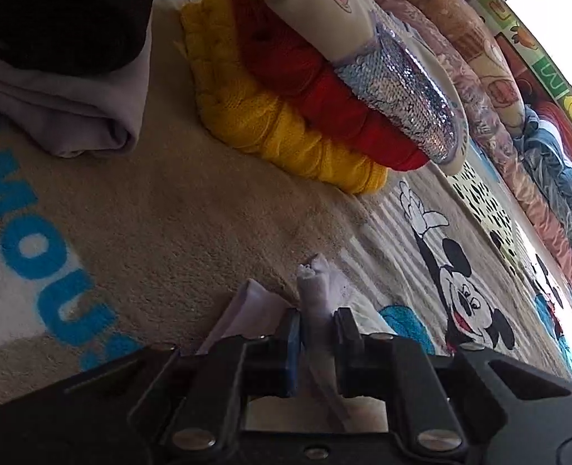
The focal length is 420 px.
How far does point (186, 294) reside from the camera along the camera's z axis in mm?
196

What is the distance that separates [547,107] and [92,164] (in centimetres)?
158.3

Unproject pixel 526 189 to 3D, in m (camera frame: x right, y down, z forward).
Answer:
(0.708, -0.127, 1.080)

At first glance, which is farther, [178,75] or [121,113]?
[178,75]

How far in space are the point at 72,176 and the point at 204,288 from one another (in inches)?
3.41

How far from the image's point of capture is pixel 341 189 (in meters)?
0.358

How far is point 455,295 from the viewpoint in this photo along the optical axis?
1.321 ft

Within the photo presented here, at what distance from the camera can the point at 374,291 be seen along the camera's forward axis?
308 millimetres

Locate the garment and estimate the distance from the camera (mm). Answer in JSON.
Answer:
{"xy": [315, 302], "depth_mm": 142}

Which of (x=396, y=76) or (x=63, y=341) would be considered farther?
(x=396, y=76)

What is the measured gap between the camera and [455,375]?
89 mm

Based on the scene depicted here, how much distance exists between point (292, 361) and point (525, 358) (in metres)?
0.481

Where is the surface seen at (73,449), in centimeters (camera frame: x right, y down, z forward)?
(-3.5, 3.5, 5.4)

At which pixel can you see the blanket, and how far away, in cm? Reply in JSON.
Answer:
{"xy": [148, 219], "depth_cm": 20.4}

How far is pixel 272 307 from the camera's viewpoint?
0.226 m

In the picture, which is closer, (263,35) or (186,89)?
(263,35)

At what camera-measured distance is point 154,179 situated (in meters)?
0.220

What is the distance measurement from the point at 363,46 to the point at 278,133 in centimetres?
8.5

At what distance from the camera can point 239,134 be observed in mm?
270
